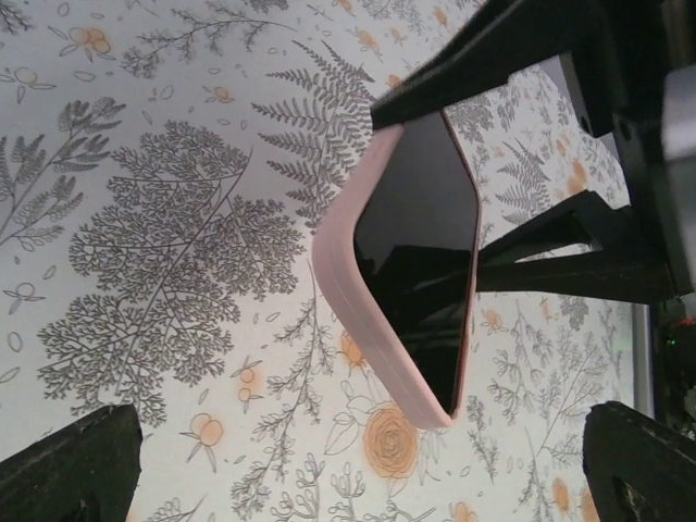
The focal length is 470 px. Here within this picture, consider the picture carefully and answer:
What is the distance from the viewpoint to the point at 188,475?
19.5 centimetres

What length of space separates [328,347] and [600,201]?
0.496 feet

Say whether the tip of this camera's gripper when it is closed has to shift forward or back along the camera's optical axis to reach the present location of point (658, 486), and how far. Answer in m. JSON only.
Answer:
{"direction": "back", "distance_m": 0.024}

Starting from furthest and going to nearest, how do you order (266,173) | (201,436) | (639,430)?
1. (266,173)
2. (201,436)
3. (639,430)

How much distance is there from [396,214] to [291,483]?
14.5cm

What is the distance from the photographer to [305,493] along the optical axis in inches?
8.75

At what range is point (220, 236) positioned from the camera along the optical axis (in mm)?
238

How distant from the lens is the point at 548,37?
0.135 metres

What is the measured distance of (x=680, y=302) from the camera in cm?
56.6

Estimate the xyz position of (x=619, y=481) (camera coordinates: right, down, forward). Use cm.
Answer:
(4.7, 3.8, 8.1)

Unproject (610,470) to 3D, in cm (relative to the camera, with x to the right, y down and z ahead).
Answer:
(4.7, 3.8, 8.3)

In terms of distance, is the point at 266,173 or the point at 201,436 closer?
the point at 201,436

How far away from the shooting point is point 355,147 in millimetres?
322

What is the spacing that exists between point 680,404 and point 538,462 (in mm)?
253

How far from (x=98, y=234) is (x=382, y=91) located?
0.237 m

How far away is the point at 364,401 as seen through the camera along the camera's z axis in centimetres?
25.9

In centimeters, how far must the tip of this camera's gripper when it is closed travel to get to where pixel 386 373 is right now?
3.8

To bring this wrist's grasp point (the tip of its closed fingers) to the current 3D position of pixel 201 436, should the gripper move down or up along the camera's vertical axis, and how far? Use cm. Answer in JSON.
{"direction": "down", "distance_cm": 4.1}

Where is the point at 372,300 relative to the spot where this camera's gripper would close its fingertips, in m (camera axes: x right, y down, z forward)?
(0.004, -0.024, 0.027)

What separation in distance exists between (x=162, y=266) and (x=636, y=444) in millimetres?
194

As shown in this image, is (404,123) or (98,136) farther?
(98,136)

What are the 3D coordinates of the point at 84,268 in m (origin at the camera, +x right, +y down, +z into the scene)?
(-0.110, 0.003, 0.196)

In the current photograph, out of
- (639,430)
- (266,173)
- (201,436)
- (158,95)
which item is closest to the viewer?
(639,430)

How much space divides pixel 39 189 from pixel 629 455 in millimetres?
220

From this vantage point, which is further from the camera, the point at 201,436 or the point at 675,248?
the point at 201,436

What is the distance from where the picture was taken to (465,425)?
30.1cm

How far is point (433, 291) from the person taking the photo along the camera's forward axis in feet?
0.512
